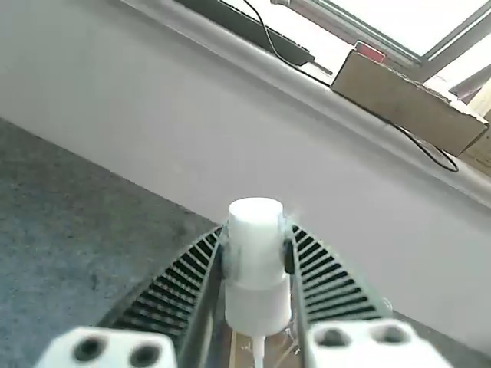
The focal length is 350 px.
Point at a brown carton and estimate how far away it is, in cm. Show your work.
Pixel: (406, 100)
Edges: (339, 69), (475, 140)
Size in the image = √((475 − 339)² + (140 − 69)²) = 153 px
Actual size ≈ 20.7 cm
Depth = focal length × actual size / size in the image = 350 × 20.7 / 153 = 47.4 cm
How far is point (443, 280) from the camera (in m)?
0.578
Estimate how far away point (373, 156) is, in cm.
49.5
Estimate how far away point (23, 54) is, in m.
0.463
